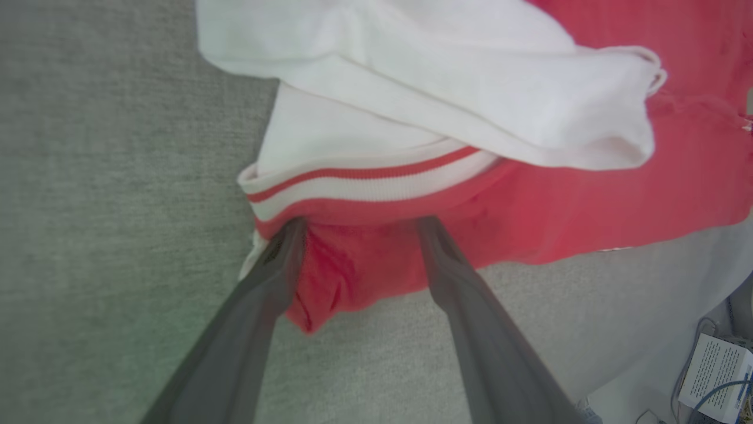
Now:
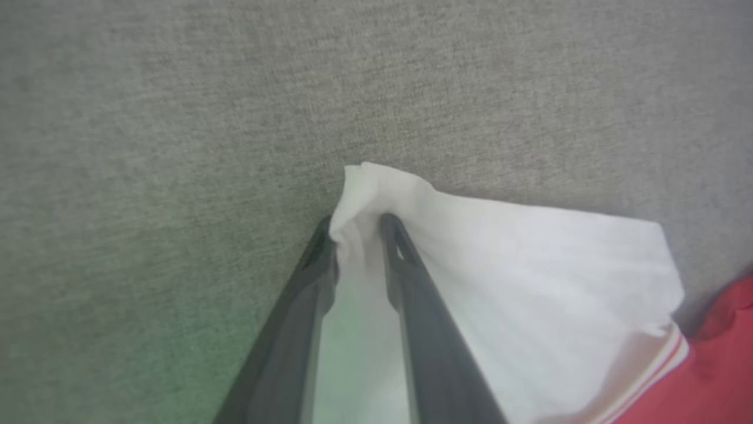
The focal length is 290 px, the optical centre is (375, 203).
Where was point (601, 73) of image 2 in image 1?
out of view
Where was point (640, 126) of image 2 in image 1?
out of view
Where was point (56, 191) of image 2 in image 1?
out of view
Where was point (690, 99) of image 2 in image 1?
out of view
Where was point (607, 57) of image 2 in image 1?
out of view
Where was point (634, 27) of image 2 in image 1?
out of view
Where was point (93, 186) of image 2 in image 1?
out of view
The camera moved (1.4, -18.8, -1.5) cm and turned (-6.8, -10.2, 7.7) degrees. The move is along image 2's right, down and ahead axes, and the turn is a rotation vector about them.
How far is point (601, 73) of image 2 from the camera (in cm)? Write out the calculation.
Same point in image 1: out of view, so can't triangulate
Depth ≈ 10.2 cm
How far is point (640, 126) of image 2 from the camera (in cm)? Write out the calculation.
Same point in image 1: out of view, so can't triangulate
Depth ≈ 10.8 cm
